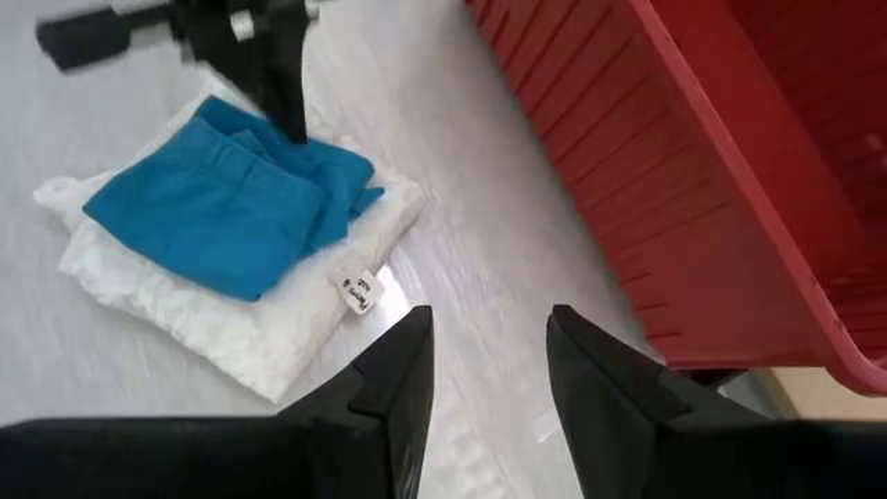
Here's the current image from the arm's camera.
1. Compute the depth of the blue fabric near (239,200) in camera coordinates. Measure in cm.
About 38.0 centimeters from the camera.
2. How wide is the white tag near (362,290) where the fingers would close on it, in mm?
I'd say 47 millimeters.
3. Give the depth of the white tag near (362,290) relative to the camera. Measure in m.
The white tag near (362,290) sits about 0.439 meters away.
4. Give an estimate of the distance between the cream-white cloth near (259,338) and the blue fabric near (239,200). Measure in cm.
Approximately 12.4 centimeters.
